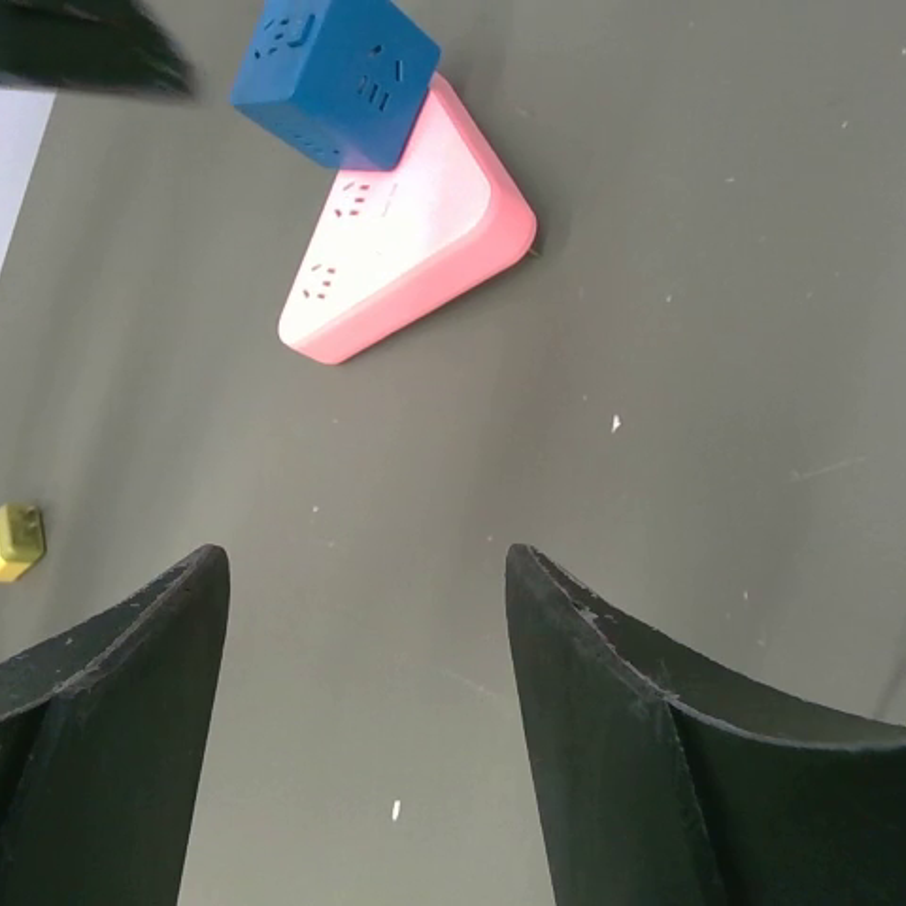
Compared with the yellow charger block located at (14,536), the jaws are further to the right in the image.
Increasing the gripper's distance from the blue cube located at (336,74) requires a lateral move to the right.
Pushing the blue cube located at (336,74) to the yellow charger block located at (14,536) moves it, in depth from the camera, farther
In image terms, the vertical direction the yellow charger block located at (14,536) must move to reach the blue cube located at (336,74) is up.
